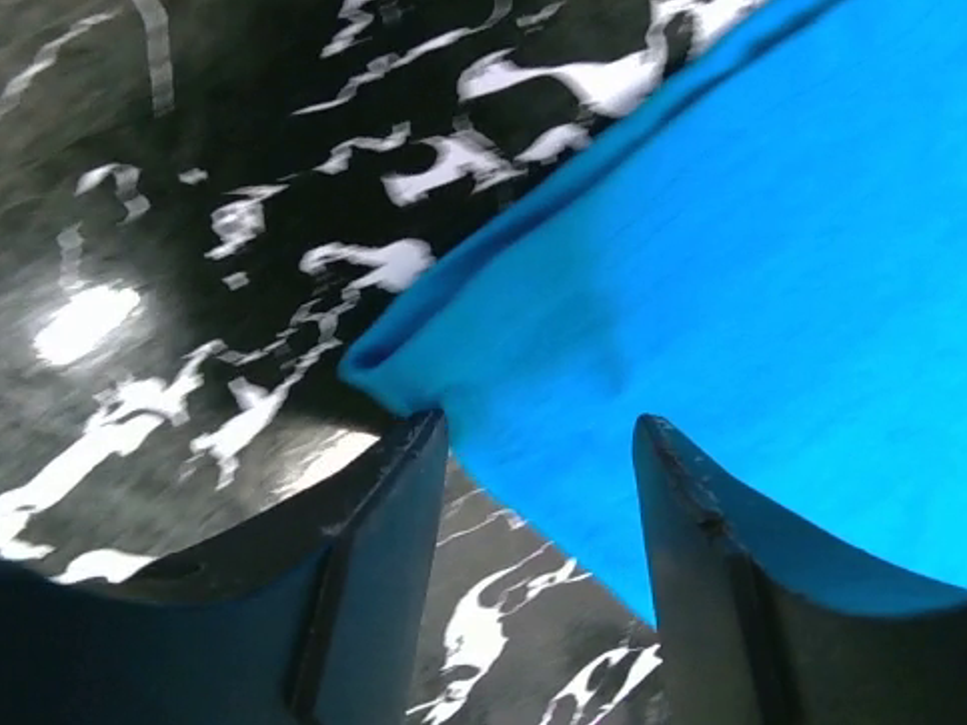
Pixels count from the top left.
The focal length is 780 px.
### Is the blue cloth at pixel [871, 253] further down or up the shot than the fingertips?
Up

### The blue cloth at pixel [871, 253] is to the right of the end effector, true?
Yes

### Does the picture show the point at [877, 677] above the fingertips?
No

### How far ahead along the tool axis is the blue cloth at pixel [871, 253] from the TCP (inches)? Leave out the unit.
1.7

